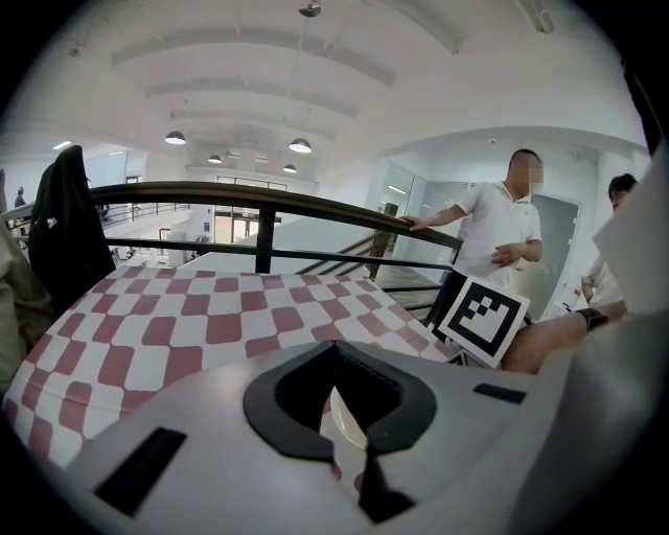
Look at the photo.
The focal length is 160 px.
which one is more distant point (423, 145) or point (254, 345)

Point (423, 145).

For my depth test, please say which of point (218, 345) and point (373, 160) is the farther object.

Point (373, 160).

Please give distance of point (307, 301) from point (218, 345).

Around 24.1 cm.

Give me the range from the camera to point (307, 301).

Around 42.3 cm.

